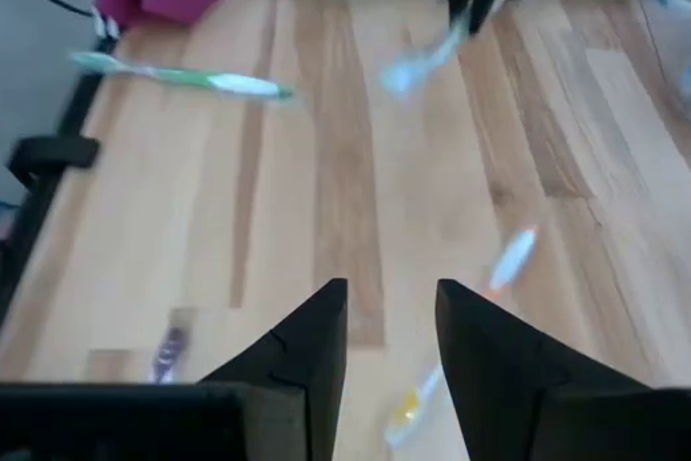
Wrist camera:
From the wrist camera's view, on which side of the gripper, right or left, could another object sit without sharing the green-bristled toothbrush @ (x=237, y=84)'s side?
Right
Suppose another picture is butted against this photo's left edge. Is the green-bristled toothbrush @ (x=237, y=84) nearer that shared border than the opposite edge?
Yes
